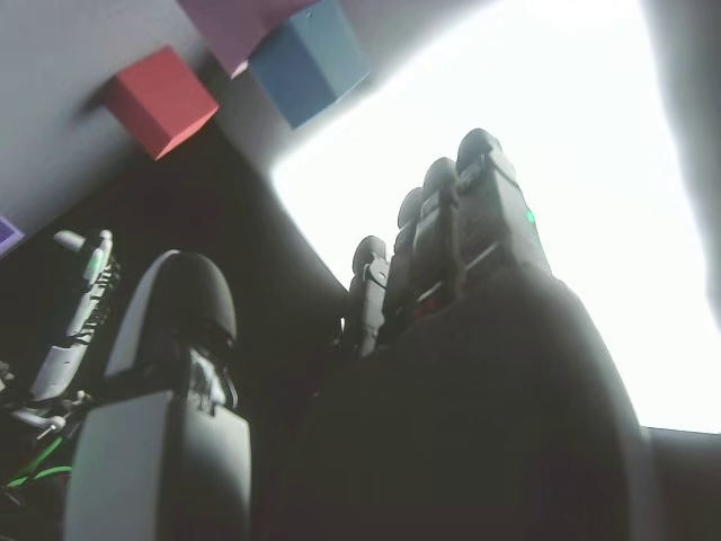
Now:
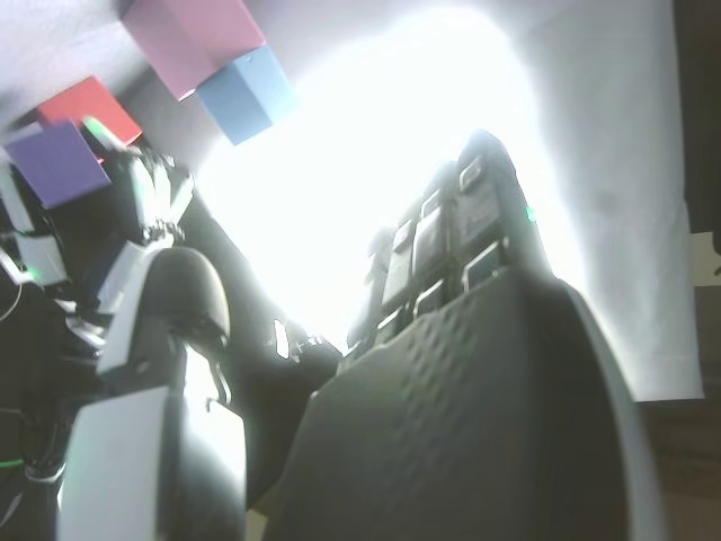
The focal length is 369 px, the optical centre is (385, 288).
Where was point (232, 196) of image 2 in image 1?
[302, 184]
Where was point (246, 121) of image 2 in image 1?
[307, 97]
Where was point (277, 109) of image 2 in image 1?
[343, 79]
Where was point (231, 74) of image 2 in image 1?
[288, 38]
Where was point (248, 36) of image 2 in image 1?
out of view
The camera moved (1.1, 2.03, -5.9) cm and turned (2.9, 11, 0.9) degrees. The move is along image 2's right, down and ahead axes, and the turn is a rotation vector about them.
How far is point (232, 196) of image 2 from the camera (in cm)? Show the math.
Match in image 1: (302, 184)
Lens distortion: small
With the camera's turn undone = (302, 184) rotated by (-2.9, -11, -0.9) degrees = (223, 200)
Shift in x = 223 - 232 = -9 px, too small to triangulate
Depth ~ 59.9 cm
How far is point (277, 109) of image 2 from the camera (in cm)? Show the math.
Match in image 1: (343, 79)
Lens distortion: small
With the camera's turn undone = (343, 79) rotated by (-2.9, -11, -0.9) degrees = (268, 96)
Shift in y = 96 - 109 = -13 px
Pixels from centre = 96 - 288 = -192 px
Depth = (focal length * move down - pixels from centre * move ahead) / shift = (369 * 2.03 - (-192) * (-5.9)) / (-13) = (749.07 - 1132.8) / (-13) = -383.73 / (-13) = 29.5 cm
